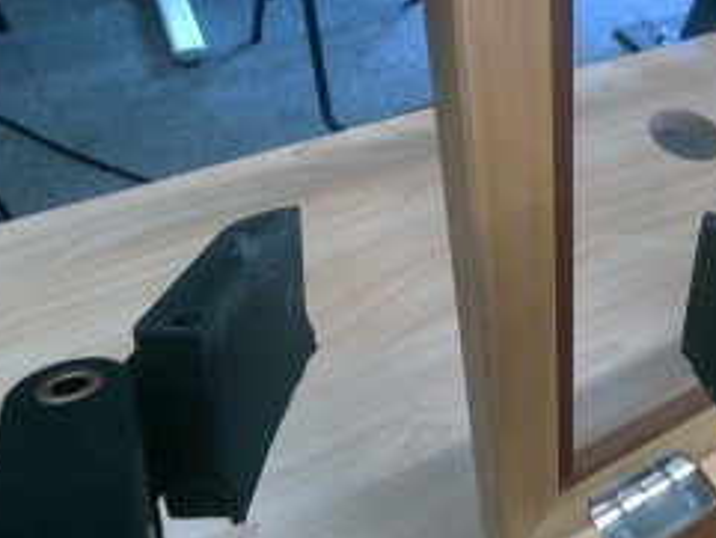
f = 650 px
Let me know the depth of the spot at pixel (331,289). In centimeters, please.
31.9 centimeters
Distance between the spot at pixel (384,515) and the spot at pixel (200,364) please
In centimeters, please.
20.3 centimeters
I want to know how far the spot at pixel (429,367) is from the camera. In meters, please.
0.291 meters
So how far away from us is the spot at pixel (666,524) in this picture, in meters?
0.177 meters
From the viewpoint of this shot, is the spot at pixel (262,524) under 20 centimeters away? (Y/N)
N
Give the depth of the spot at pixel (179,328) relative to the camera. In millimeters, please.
72 millimeters
